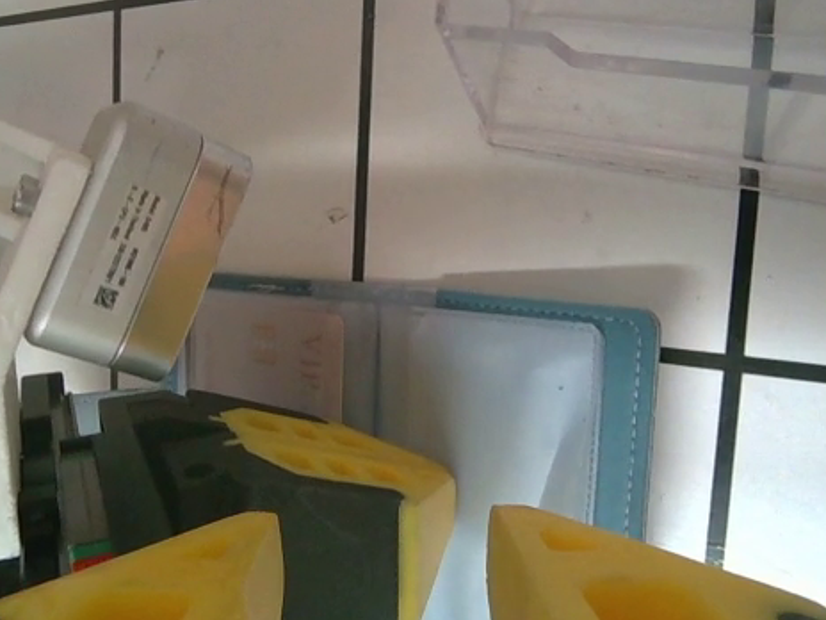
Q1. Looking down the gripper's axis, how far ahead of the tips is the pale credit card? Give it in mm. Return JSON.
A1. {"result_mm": 121}

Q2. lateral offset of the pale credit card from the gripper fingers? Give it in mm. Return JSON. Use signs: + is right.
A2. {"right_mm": -30}

